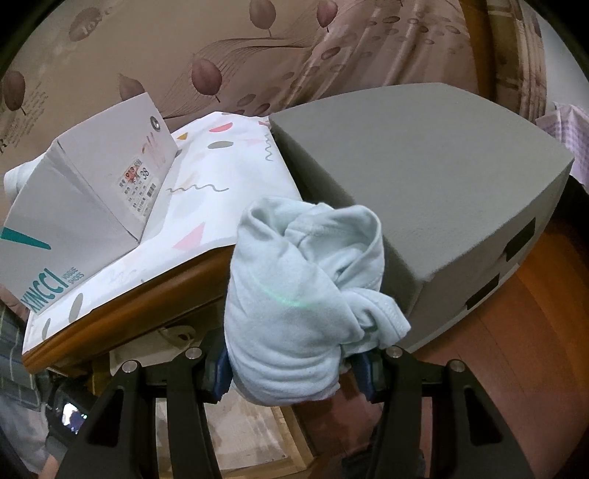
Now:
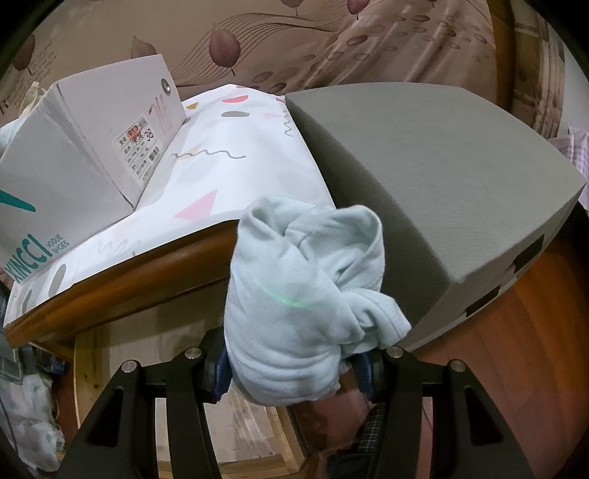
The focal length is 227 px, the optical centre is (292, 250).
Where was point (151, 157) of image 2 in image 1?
[149, 194]
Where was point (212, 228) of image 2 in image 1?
[205, 254]
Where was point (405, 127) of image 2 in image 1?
[379, 136]
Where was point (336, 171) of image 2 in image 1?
[317, 188]
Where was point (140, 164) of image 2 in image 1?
[140, 202]
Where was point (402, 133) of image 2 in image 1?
[375, 143]
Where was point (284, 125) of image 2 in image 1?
[265, 150]
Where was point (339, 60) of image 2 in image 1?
[317, 74]
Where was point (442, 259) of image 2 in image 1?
[408, 261]
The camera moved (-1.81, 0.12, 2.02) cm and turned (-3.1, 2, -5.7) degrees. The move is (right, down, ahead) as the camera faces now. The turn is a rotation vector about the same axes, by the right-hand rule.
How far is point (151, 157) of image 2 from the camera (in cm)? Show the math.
In image 1: (149, 194)
Lens distortion: too large to triangulate
Estimated depth ≈ 15.8 cm
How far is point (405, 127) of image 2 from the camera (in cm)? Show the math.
In image 1: (379, 136)
Lens distortion: too large to triangulate
Estimated depth ≈ 19.7 cm
